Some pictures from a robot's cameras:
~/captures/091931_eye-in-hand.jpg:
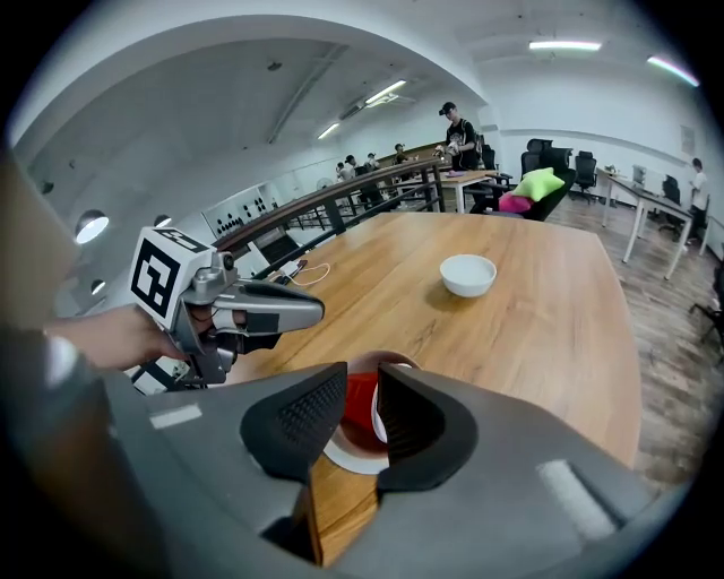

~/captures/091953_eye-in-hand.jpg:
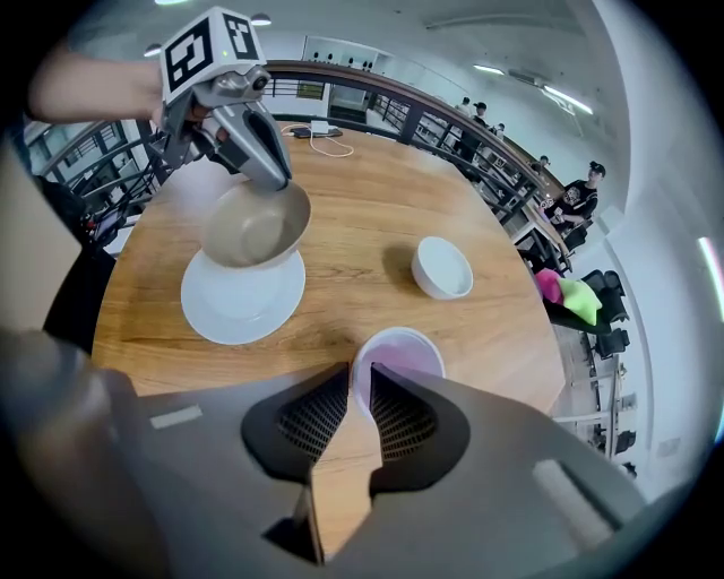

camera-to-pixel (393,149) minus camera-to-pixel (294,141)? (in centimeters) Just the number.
14.4

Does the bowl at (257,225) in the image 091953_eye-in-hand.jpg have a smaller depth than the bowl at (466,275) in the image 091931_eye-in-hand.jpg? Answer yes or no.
Yes

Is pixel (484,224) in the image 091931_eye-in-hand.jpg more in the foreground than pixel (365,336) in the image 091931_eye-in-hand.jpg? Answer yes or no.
No

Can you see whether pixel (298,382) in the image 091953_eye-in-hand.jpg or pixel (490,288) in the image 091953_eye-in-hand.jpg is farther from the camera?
pixel (490,288) in the image 091953_eye-in-hand.jpg

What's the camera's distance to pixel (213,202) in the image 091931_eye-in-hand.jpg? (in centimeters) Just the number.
432.6

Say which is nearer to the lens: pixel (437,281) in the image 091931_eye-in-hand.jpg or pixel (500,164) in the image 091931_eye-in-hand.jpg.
pixel (437,281) in the image 091931_eye-in-hand.jpg

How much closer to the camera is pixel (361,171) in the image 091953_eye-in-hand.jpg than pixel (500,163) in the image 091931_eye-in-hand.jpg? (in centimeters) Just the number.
268.5

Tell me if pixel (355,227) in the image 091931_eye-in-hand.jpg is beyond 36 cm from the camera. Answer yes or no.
Yes

